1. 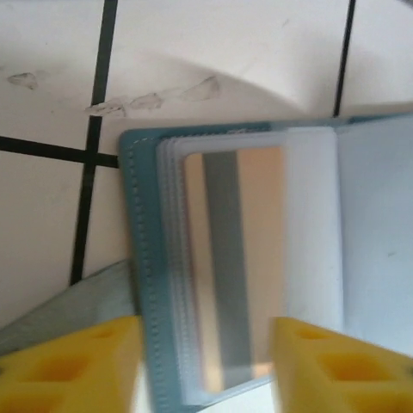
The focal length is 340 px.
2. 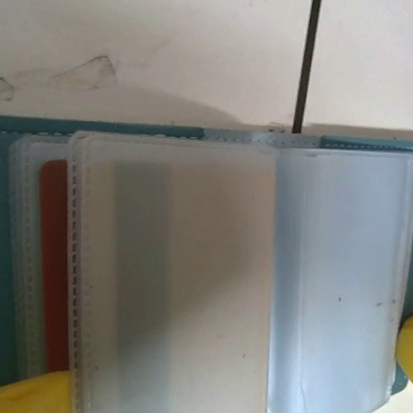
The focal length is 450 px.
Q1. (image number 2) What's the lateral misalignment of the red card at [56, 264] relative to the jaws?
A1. Taken left-right from the claw, the red card at [56, 264] is located 0.043 m left.

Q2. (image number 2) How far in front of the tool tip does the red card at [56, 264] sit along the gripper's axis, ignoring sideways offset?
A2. In the gripper's forward direction, the gap from the tips to the red card at [56, 264] measures 0.011 m.

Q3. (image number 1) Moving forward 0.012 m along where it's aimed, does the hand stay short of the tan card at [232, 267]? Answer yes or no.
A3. yes

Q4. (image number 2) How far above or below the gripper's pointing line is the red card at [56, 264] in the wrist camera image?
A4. In the wrist camera image, the vertical offset of the red card at [56, 264] from the gripper's pointing line is 0.025 m up.

